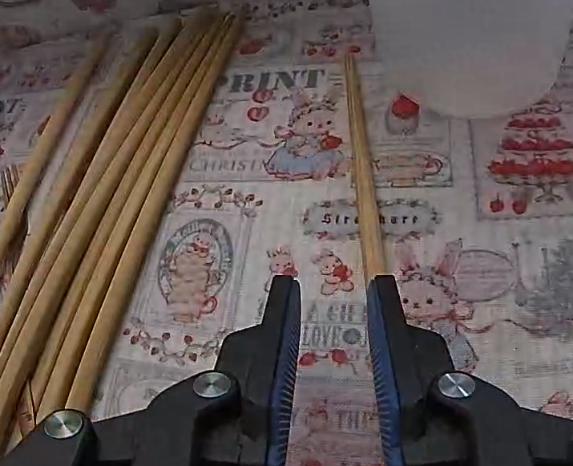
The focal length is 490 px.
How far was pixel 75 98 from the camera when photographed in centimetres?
23.0

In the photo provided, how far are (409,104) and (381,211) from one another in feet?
0.162

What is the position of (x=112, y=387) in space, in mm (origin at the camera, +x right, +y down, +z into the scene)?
(-58, 53, 153)

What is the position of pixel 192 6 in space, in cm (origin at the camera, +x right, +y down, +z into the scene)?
(-5.3, -12.0, 24.2)

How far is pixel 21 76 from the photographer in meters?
0.258

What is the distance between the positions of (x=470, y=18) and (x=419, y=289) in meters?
0.085

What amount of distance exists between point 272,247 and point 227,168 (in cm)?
4.0

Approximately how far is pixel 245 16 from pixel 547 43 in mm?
150

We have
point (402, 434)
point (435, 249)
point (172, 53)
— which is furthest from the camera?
point (172, 53)

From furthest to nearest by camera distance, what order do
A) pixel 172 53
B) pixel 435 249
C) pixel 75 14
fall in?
pixel 75 14 > pixel 172 53 > pixel 435 249

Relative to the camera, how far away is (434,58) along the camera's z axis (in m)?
0.155

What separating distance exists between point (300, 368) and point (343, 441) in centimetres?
2.6

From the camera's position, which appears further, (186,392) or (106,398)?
(106,398)

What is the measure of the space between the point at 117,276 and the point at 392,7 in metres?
0.133

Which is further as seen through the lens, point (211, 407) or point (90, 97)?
point (90, 97)

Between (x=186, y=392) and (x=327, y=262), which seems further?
(x=327, y=262)

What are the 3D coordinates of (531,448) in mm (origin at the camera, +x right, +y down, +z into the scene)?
(39, 37, 68)

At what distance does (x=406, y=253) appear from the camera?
0.153 metres

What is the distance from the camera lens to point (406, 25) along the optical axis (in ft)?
0.492

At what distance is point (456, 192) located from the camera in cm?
15.8

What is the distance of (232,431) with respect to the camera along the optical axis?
77 mm

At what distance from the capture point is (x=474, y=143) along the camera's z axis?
0.166 m

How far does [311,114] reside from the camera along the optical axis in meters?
0.190
